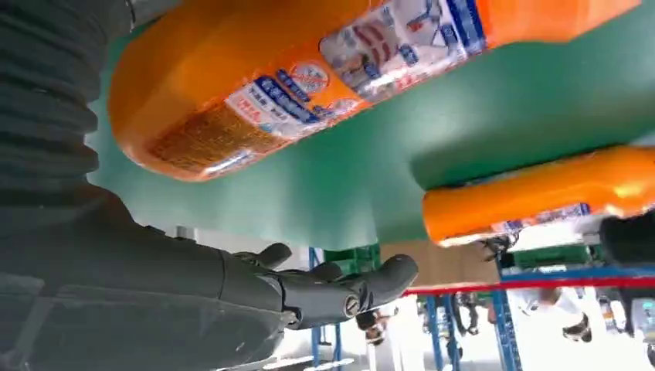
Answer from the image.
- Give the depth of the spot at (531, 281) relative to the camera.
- Its depth is about 184.0 centimetres.
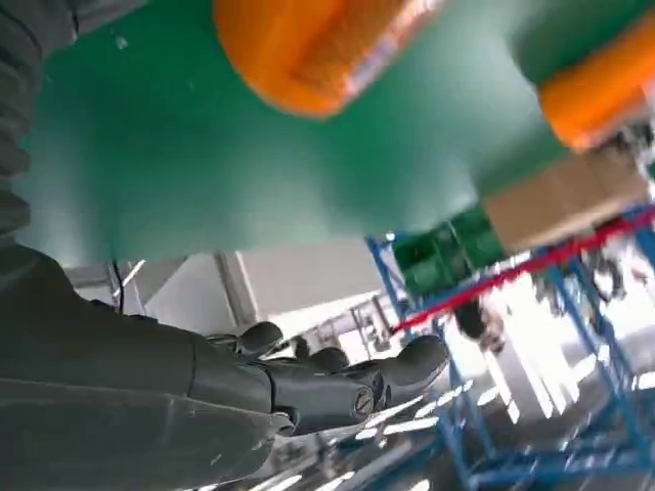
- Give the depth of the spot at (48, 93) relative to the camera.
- Its depth is about 26.6 centimetres.
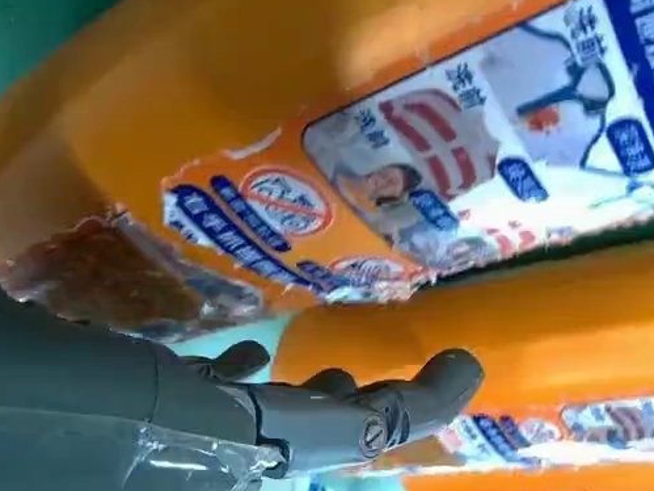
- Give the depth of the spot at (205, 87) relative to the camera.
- Its depth is about 8.8 centimetres.
